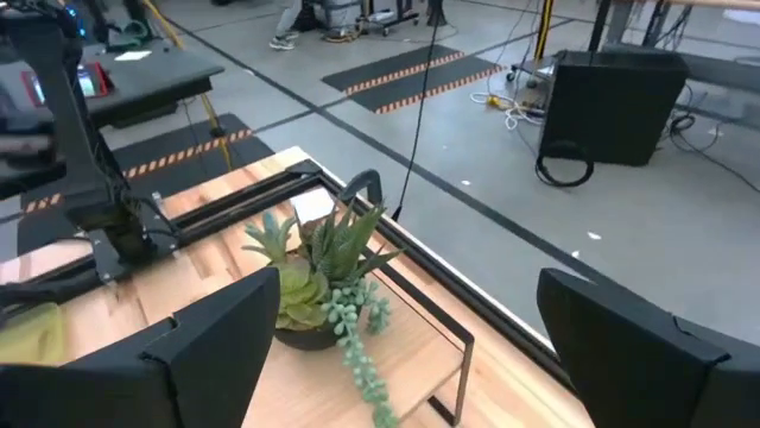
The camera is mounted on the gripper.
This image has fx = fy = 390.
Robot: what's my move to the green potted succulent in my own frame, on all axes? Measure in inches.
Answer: left by 2.4 inches / down by 4.4 inches / forward by 7.5 inches
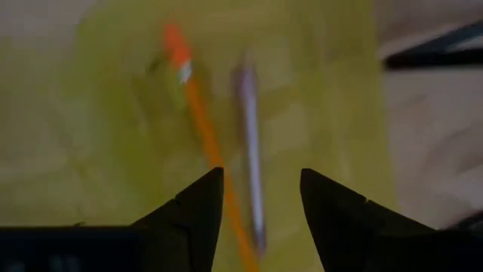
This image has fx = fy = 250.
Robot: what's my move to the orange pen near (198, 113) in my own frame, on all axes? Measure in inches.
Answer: left by 1.5 inches / up by 0.7 inches / forward by 2.2 inches
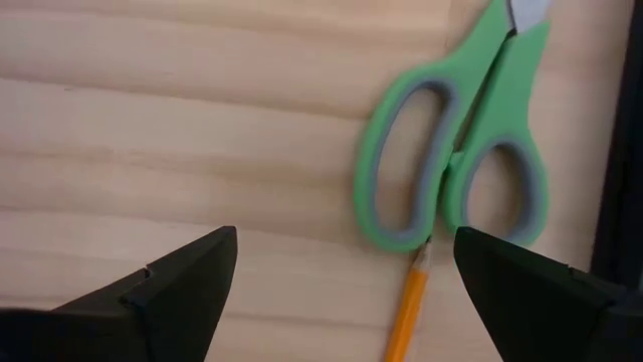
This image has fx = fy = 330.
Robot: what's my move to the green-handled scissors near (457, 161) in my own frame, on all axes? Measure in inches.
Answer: right by 1.7 inches / up by 0.8 inches / forward by 0.9 inches
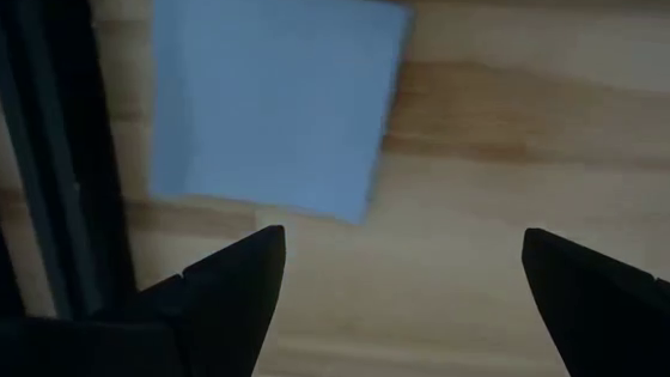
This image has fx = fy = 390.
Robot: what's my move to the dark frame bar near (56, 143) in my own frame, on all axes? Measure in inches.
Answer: left by 4.4 inches / up by 1.0 inches / forward by 0.9 inches
